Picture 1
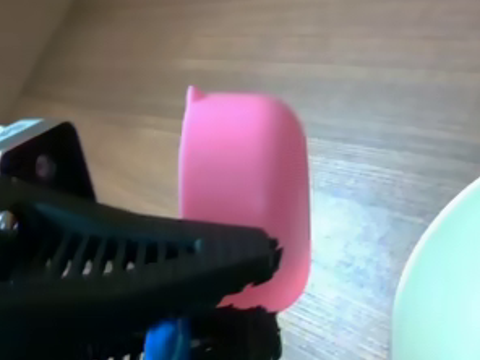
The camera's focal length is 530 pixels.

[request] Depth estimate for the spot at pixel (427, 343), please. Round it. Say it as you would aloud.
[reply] Twenty-three centimetres
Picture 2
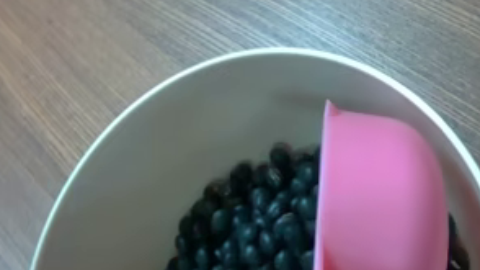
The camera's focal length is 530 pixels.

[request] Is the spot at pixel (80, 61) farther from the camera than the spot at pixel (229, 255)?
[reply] Yep
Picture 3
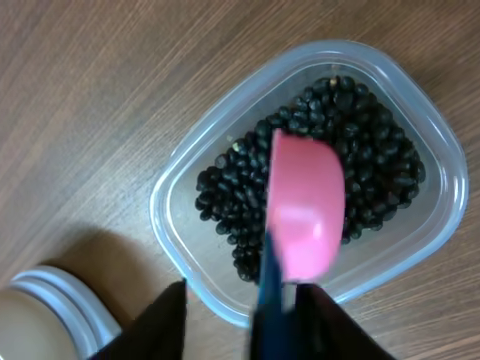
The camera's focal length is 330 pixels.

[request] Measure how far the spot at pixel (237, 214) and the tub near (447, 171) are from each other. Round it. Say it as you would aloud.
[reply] Thirteen centimetres
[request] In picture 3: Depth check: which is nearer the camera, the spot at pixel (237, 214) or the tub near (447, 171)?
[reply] The tub near (447, 171)
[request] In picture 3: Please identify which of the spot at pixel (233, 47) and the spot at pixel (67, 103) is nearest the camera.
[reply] The spot at pixel (233, 47)
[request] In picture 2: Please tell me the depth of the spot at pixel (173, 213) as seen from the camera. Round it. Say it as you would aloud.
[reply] Twenty-four centimetres
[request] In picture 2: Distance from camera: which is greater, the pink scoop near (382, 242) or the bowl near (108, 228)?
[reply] The bowl
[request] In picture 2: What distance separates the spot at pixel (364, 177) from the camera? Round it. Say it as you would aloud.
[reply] Twelve centimetres
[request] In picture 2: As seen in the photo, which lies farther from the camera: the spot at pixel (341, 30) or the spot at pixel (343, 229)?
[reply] The spot at pixel (341, 30)
